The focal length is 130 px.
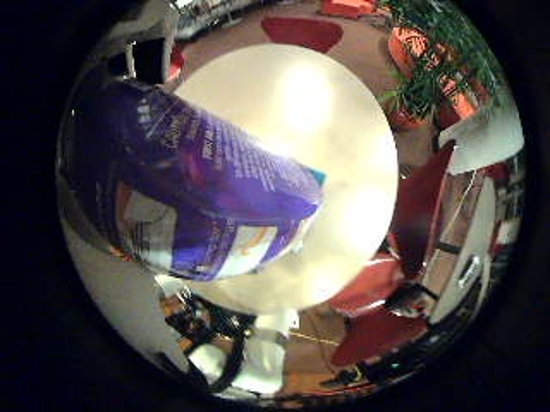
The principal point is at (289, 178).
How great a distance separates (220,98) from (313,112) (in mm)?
308

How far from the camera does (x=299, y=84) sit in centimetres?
33.1

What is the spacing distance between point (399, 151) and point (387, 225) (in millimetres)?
1167

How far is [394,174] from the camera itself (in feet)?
0.842

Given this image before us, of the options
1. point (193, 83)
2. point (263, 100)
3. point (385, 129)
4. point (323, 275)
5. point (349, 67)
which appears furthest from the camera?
point (349, 67)

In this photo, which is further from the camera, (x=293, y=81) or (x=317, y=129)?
(x=293, y=81)

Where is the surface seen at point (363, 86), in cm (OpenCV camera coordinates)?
(21.1, -24.9, 30.6)

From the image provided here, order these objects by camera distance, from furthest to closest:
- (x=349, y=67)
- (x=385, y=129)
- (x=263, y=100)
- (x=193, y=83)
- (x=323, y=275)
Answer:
1. (x=349, y=67)
2. (x=193, y=83)
3. (x=263, y=100)
4. (x=385, y=129)
5. (x=323, y=275)

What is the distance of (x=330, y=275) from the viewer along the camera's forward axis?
0.766ft

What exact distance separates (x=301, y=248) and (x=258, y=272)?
12.5 centimetres

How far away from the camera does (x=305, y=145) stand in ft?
0.968

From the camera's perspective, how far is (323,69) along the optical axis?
335 mm

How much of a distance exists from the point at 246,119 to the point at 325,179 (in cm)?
25.8

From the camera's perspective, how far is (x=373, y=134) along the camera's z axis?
27.9 cm

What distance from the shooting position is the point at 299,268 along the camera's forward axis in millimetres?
245

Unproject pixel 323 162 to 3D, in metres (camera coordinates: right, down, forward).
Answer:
(0.071, -0.021, 0.283)

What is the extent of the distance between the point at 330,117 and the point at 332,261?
33.8 cm

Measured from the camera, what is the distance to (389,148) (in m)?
0.268

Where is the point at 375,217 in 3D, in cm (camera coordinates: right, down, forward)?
(18.6, 10.2, 24.7)

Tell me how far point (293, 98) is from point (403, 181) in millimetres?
645

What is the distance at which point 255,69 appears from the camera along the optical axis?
37.1 cm

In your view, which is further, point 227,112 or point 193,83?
point 193,83

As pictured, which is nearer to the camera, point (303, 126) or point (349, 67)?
point (303, 126)
